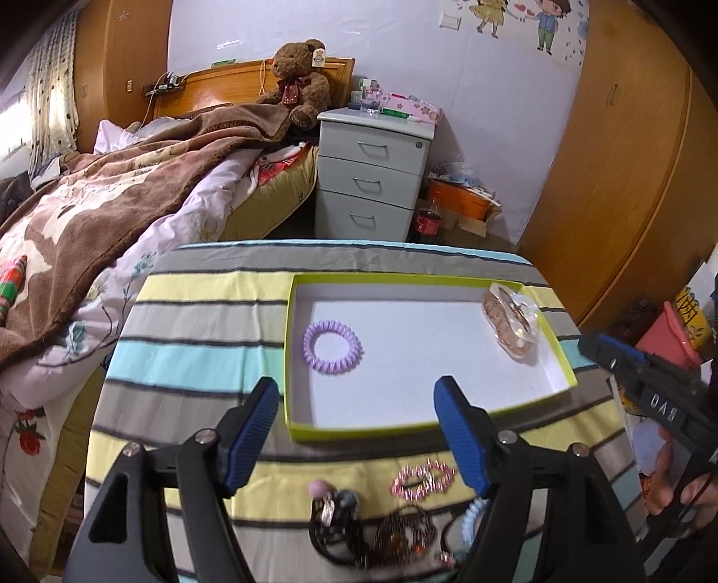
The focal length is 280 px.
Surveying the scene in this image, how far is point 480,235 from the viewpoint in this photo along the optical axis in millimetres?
1095

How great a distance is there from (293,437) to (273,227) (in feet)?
2.59

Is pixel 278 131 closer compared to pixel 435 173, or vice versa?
pixel 278 131

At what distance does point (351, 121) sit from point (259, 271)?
756 mm

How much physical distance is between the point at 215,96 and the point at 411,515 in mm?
1919

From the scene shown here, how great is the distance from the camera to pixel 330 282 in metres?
0.27

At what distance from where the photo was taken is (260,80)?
40.50 inches

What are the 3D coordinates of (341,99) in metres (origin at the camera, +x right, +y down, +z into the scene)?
(-0.061, -0.965, 1.003)

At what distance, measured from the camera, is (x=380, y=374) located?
0.766ft

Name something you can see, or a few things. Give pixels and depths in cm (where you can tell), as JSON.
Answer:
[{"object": "light blue coil tie", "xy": [471, 515]}, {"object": "purple coil hair tie", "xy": [330, 346]}, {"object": "brown blanket", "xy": [112, 192]}, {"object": "striped table", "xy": [188, 358], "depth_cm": 21.7}, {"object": "pink sparkly clip", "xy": [423, 479], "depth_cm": 17.5}]

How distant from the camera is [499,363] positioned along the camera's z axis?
0.839ft

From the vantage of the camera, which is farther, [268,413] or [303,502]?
[303,502]

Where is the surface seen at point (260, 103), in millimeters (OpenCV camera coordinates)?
(-394, -850, 861)

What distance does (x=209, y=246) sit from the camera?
0.33 meters

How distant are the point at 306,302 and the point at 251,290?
6.5 centimetres

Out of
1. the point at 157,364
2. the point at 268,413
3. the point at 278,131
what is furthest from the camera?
the point at 278,131

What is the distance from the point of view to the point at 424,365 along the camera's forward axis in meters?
0.24

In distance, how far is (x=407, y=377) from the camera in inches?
9.22
